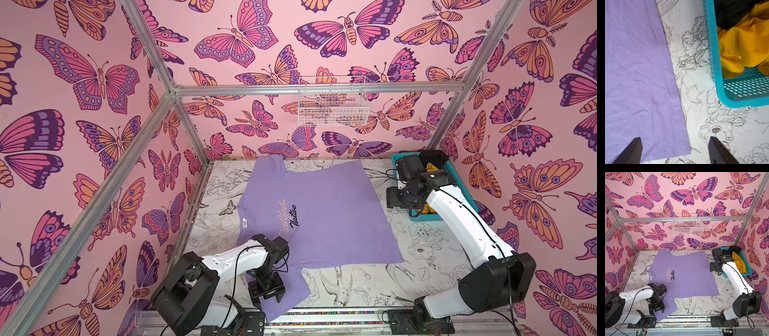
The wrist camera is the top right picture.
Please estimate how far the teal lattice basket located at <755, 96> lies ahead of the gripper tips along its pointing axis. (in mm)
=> Around 108 mm to go.
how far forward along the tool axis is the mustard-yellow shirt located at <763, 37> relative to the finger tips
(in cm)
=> Roughly 14.6 cm ahead of the tips.
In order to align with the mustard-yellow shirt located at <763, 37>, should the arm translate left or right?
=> right
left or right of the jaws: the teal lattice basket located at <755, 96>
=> Right, as far as I can tell.
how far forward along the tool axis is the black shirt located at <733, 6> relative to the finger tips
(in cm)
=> Approximately 19.3 cm.
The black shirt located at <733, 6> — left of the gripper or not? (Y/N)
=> N
